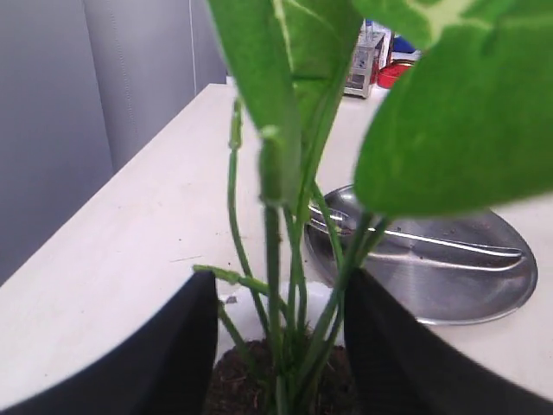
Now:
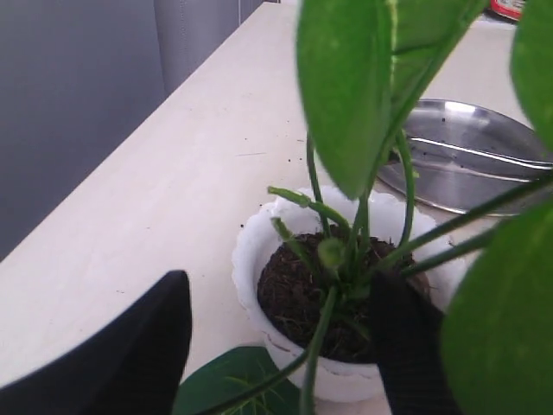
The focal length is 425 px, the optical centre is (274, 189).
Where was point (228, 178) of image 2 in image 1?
[156, 294]
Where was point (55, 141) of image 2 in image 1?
out of view
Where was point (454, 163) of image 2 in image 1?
[413, 254]
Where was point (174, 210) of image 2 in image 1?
[85, 346]
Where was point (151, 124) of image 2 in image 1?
[71, 229]
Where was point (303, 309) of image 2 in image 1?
out of view
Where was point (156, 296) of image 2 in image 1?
on the gripper
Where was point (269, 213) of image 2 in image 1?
hidden
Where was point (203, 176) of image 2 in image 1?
[126, 294]
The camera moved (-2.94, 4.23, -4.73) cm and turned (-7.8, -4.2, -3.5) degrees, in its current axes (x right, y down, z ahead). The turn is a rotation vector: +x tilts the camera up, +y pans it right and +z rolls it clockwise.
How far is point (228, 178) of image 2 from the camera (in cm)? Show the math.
Match in image 1: (156, 294)
Lens distortion: small
With the camera's turn undone = (156, 294) rotated by (7.8, 4.2, 3.5) degrees = (187, 227)
Shift in y = 227 − 178 = 49 px
Pixels from centre = 227 − 189 = 38 px
Depth = (focal length × move down − pixels from centre × move ahead) / shift = (425 × 4.23 − 38 × (-4.73)) / 49 = (1797.75 − (-179.74)) / 49 = 1977.49 / 49 = 40.4 cm
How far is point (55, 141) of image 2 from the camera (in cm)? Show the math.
Match in image 1: out of view, so can't triangulate
Depth ≈ 77.7 cm
